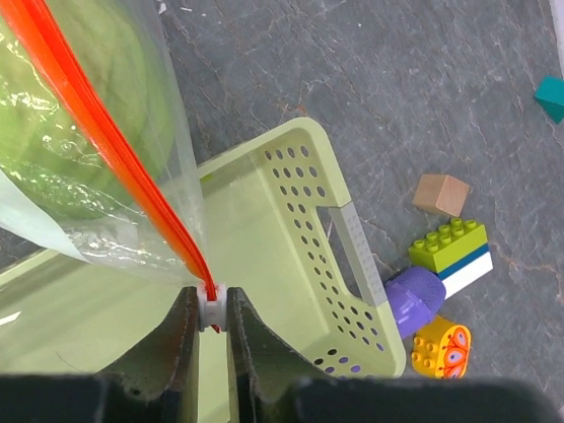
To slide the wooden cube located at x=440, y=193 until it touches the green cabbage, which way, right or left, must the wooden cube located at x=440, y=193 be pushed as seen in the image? left
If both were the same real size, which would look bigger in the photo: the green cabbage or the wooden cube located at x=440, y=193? the green cabbage
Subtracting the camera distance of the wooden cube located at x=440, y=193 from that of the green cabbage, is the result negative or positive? negative
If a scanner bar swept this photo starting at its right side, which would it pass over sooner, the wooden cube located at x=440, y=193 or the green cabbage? the wooden cube
